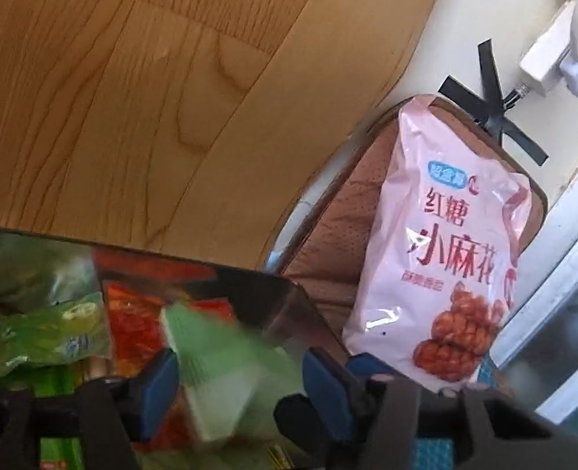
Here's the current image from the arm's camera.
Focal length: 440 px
What distance separates the surface at 77,130 from the surface at 437,34? 27.1 centimeters
Taking 10 centimeters as the threshold, is the surface at 77,130 beyond it from the camera? Yes
Figure out the depth difference between the surface at 392,162 and the closer surface at 217,304 11.2 centimeters
